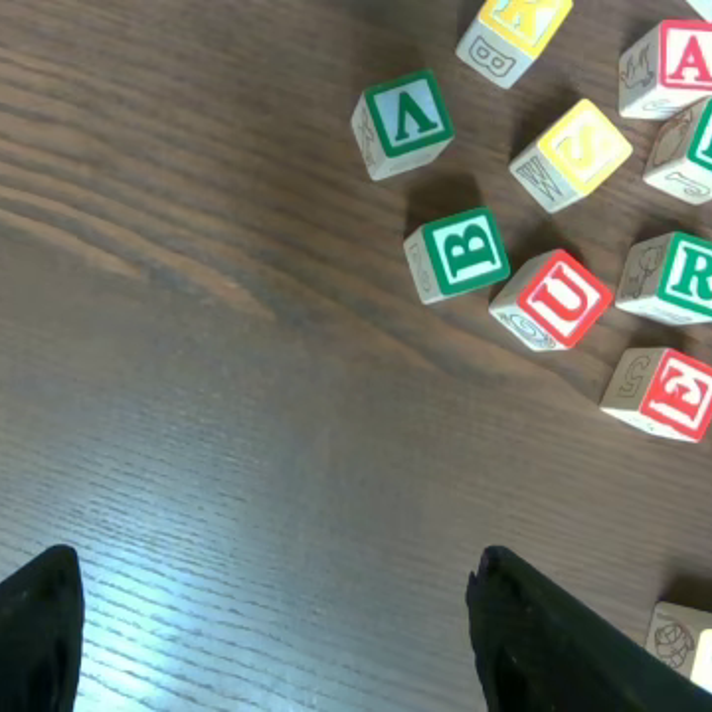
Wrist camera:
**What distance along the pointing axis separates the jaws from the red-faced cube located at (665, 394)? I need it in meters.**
0.154 m

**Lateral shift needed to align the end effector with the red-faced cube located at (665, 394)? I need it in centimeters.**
right: 15.9 cm

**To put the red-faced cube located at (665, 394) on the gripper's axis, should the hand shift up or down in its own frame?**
down

